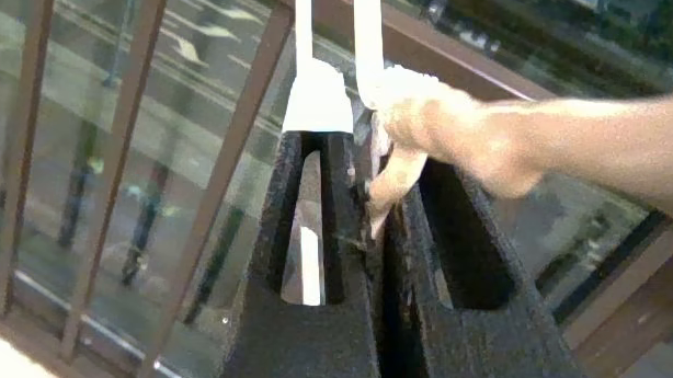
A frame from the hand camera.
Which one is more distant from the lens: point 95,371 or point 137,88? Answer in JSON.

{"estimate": "point 95,371"}

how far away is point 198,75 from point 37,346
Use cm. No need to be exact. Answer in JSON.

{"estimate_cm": 63}

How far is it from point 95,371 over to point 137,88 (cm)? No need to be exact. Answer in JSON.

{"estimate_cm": 56}

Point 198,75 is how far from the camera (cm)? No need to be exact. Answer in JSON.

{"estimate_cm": 72}

